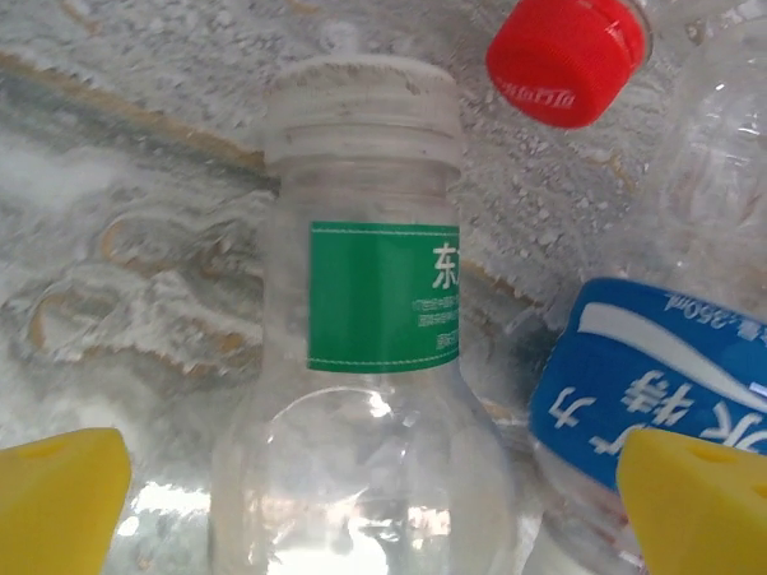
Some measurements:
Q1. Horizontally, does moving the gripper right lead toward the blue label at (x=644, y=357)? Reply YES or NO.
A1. YES

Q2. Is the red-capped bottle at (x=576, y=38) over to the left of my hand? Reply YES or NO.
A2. NO

